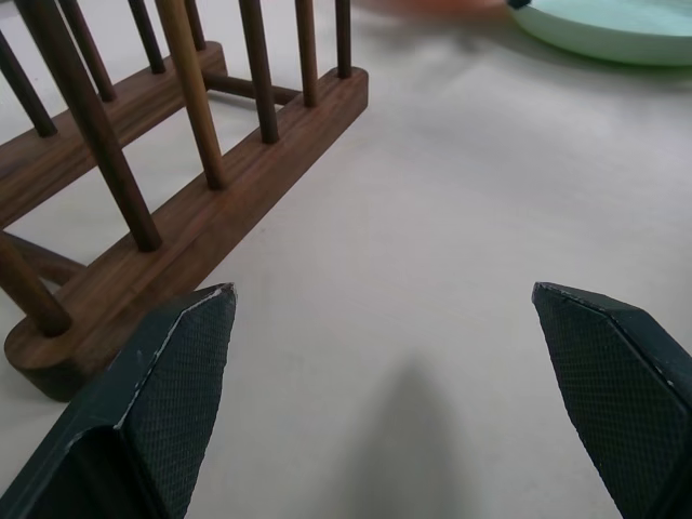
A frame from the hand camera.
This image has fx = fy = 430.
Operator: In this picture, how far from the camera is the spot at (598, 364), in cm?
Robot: around 7.6 centimeters
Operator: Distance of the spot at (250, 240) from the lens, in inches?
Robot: around 7.3 inches
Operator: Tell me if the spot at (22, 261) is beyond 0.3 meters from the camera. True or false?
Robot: false
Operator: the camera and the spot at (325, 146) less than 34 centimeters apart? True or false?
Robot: true
